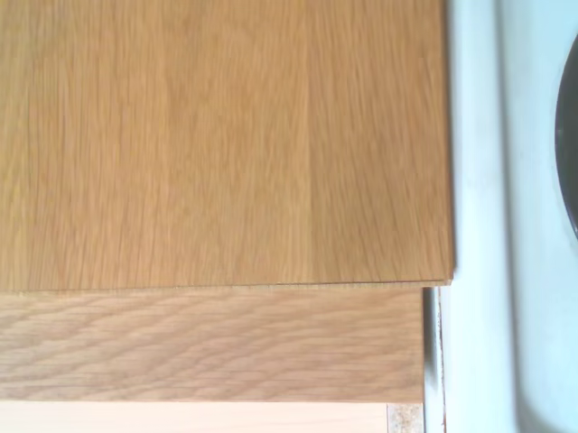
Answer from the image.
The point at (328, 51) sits 7.7 inches from the camera.
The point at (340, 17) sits 7.7 inches from the camera.
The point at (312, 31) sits 7.7 inches from the camera.
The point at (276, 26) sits 7.7 inches from the camera.
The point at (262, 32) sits 7.7 inches from the camera.
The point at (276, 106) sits 7.7 inches from the camera.
